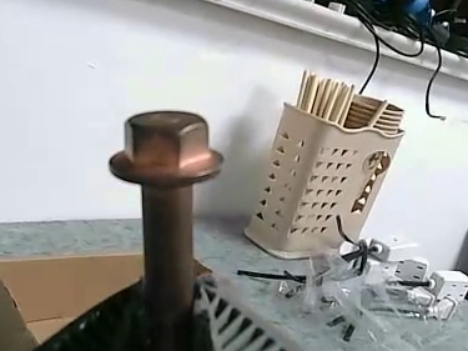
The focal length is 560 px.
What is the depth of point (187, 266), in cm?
11.0
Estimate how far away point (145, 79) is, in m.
0.563
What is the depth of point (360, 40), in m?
0.706
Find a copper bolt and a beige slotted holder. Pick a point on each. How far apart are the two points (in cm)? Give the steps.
Copper bolt: pixel (169, 158), depth: about 10.2 cm
Beige slotted holder: pixel (327, 168), depth: about 60.4 cm
Offset in the image plane: about 15.8 cm
Depth offset = 60.4 - 10.2 = 50.2 cm
Total distance = sqrt(offset in the image plane^2 + depth offset^2) = sqrt(15.8^2 + 50.2^2) = 52.6 cm
